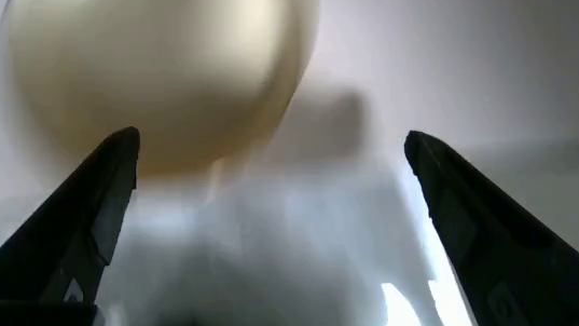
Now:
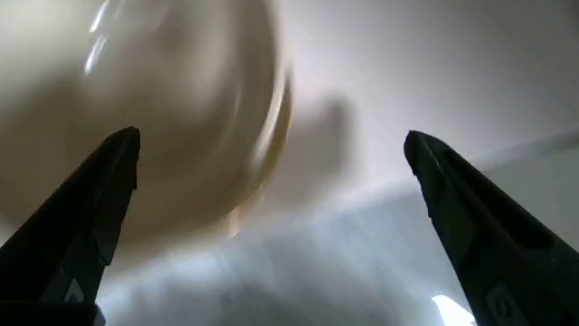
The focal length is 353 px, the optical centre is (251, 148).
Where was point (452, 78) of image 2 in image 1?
[472, 58]
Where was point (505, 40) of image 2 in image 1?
[536, 27]
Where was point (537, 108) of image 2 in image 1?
[550, 105]
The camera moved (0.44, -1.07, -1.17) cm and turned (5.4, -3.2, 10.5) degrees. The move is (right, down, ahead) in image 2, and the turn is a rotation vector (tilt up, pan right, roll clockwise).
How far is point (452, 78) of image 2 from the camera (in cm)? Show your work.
In image 1: (472, 58)
Lens distortion: small
With the camera's turn undone = (472, 58) rotated by (-5.4, 3.2, -10.5) degrees = (477, 49)
Disparity in y = 49 - 78 = -29 px
Pixels from centre = 49 - 148 = -99 px
Depth = (focal length * move down - pixels from centre * move ahead) / disparity = (353 * (-1.07) - (-99) * (-1.17)) / (-29) = (-377.71 - 115.83) / (-29) = -493.54 / (-29) = 17.0 cm
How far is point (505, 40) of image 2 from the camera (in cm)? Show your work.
In image 1: (536, 27)
Lens distortion: small
With the camera's turn undone = (536, 27) rotated by (-5.4, 3.2, -10.5) degrees = (535, 7)
Disparity in y = 7 - 40 = -33 px
Pixels from centre = 7 - 148 = -141 px
Depth = (focal length * move down - pixels from centre * move ahead) / disparity = (353 * (-1.07) - (-141) * (-1.17)) / (-33) = (-377.71 - 164.97) / (-33) = -542.68 / (-33) = 16.4 cm
